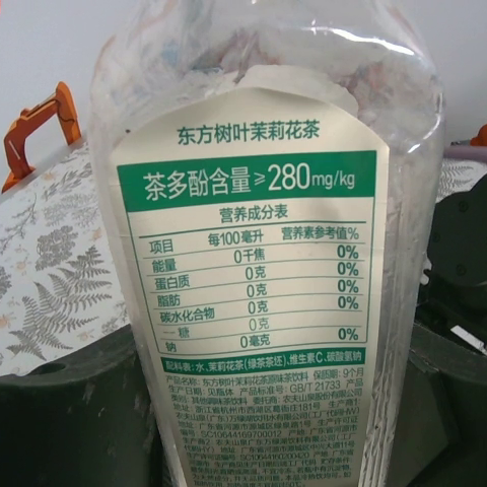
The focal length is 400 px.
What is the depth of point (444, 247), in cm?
24.7
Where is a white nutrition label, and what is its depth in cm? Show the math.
Position in the image: (255, 223)
Edges: (136, 288), (380, 288)
Size in the image = 380 − 136 = 244 px
Physical size ≈ 4.2 cm
Distance from the camera = focal length × physical size / size in the image = 400 × 4.2 / 244 = 6.9 cm
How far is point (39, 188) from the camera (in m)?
0.59
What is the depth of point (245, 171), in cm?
6.1
